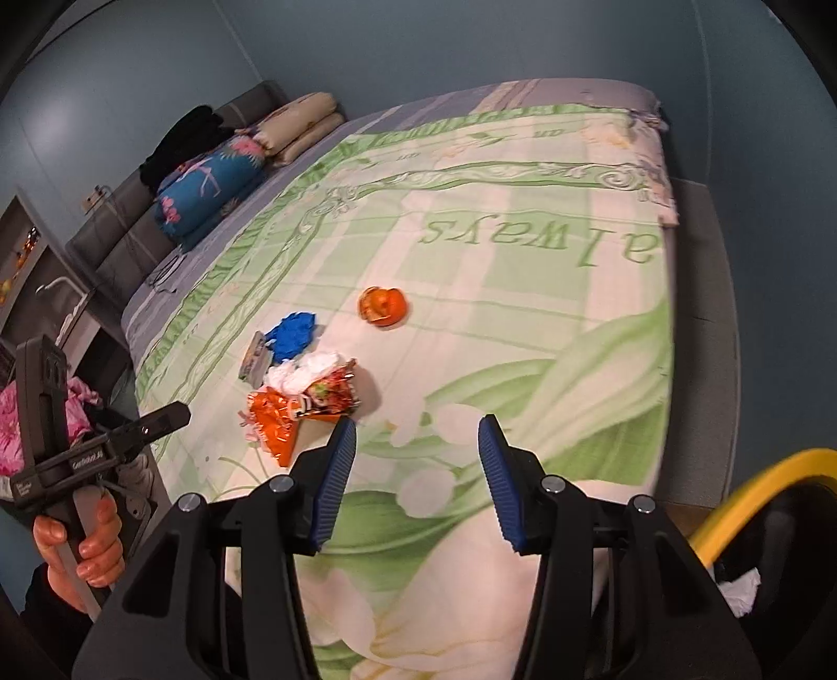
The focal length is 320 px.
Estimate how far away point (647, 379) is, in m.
0.237
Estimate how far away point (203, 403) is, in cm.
45.1
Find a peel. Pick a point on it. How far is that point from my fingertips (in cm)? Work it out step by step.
Where the fingertips would meet: pixel (420, 428), depth: about 12.9 cm
Peel: pixel (382, 305), depth: about 38.2 cm
Ahead = object depth - fingertip depth = 38.2 - 12.9 = 25.3 cm
Right of the fingertips: about -4.4 cm
Down from the fingertips: about -7.8 cm
Straight-line distance = sqrt(ahead^2 + right^2 + down^2) = sqrt(25.3^2 + (-4.4)^2 + (-7.8)^2) = 26.8 cm
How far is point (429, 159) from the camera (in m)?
0.667
